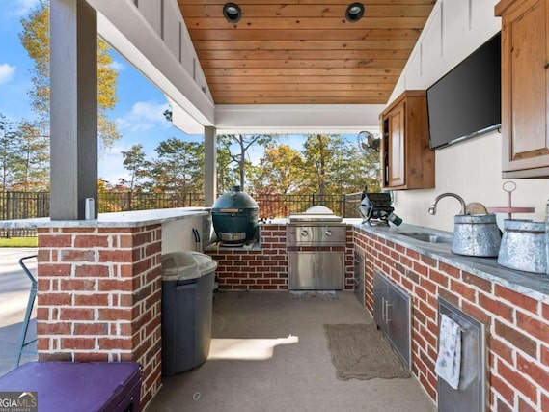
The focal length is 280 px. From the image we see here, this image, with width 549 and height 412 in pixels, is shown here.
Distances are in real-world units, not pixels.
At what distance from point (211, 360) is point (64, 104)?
2144 mm

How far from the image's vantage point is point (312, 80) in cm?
413

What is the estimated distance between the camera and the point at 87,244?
1699mm

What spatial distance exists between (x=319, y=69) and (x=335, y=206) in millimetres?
3702

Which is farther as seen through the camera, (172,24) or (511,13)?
(172,24)

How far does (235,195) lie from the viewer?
162 inches

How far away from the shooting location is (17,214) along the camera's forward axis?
669 centimetres

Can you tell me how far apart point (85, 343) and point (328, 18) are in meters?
3.83

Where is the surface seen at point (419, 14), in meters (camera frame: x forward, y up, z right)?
(3.23, 2.23, 1.69)

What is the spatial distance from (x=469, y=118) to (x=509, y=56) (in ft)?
2.66

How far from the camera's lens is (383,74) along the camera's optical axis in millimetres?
3971

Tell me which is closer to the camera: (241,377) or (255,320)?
(241,377)

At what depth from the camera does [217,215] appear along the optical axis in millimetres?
4088

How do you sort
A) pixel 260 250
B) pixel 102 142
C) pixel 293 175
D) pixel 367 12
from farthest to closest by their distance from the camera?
1. pixel 293 175
2. pixel 102 142
3. pixel 260 250
4. pixel 367 12

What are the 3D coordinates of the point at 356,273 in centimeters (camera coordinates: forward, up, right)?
(390, -94, 115)

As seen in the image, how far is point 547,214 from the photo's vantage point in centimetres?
117

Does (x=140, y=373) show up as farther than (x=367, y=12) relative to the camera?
No

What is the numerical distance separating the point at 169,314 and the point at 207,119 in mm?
3101

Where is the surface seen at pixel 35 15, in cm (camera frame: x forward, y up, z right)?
(623, 407, -511)

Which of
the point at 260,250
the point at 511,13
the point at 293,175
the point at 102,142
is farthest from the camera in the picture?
the point at 293,175

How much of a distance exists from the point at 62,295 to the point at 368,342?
2.43m

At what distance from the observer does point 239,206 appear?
4.05m

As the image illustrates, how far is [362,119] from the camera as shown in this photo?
4.60 metres
